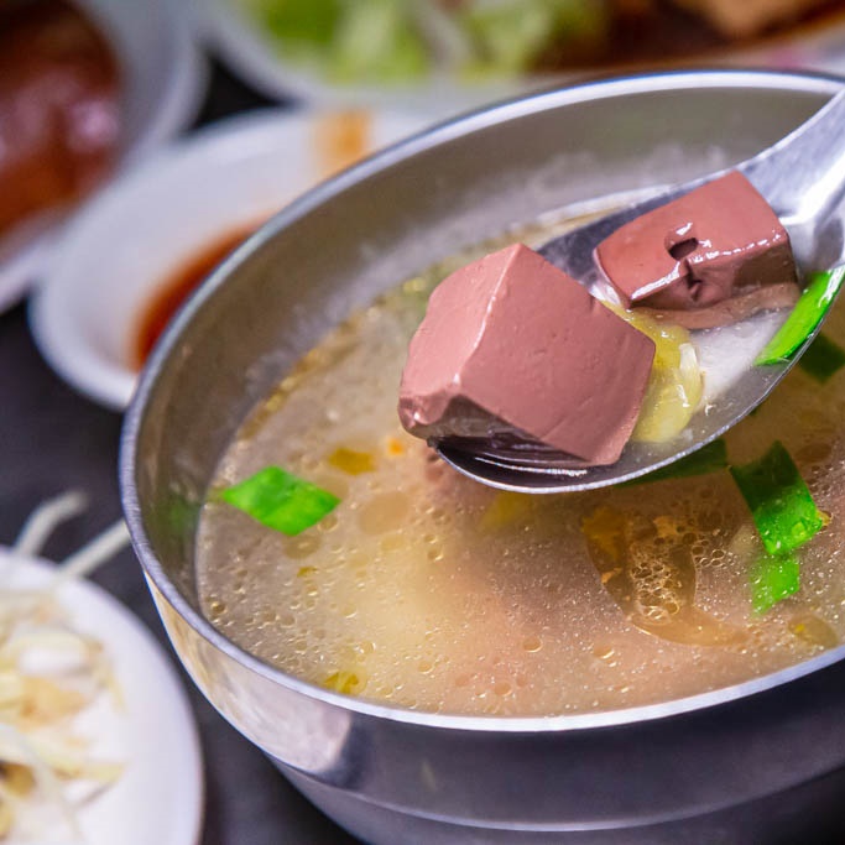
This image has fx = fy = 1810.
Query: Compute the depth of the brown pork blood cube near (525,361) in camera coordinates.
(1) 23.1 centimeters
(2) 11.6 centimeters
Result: 1
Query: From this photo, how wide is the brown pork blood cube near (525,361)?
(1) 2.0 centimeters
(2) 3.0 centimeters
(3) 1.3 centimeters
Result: 2
